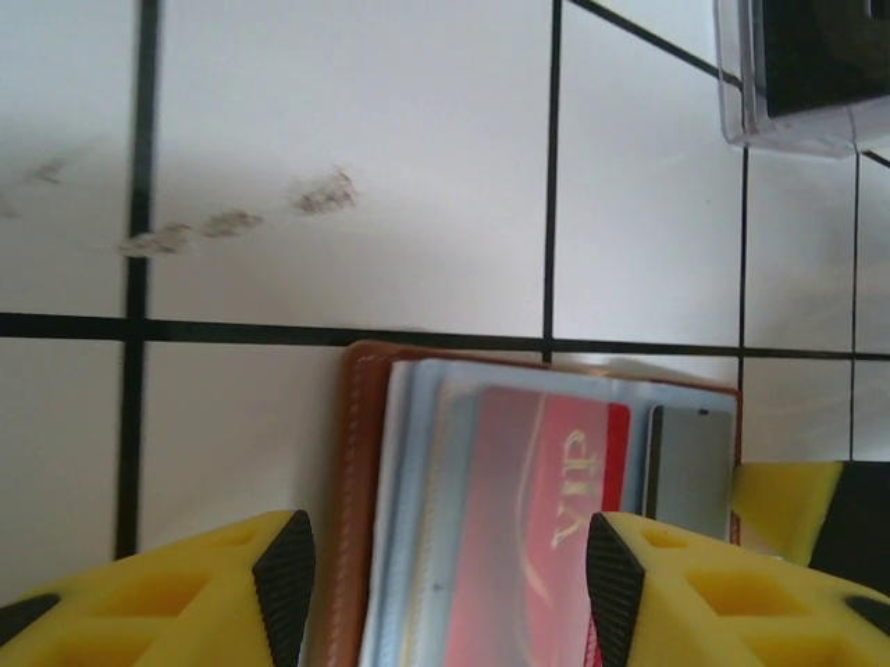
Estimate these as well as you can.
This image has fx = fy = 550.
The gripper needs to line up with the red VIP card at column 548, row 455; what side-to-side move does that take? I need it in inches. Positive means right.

1.0

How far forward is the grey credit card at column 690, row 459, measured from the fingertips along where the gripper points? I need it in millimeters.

68

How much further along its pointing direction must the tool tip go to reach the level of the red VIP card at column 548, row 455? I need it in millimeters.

40

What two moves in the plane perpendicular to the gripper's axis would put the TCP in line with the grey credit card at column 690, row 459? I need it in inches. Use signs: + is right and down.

(3.0, 1.5)

